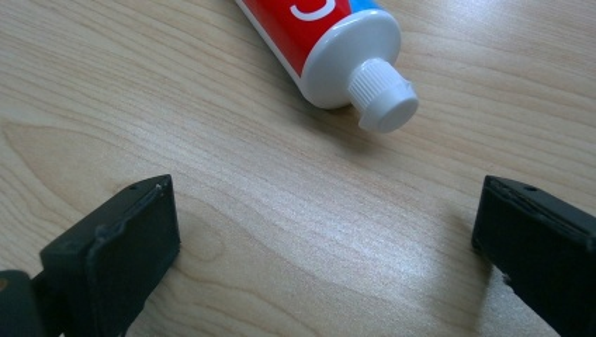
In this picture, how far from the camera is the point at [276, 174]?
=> 11 cm
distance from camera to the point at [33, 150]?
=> 11 cm
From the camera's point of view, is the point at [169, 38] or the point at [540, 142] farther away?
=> the point at [169, 38]
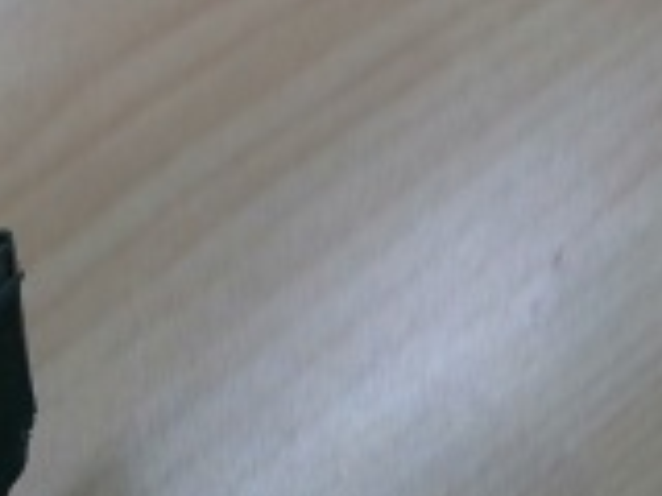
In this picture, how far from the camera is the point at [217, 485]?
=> 12 cm
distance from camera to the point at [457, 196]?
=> 14 cm
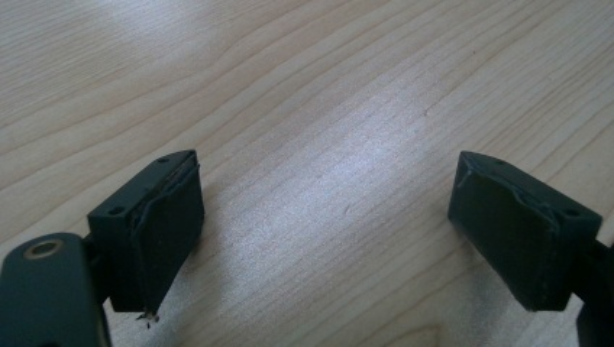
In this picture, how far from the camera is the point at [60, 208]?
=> 10 cm
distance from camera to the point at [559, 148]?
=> 12 cm
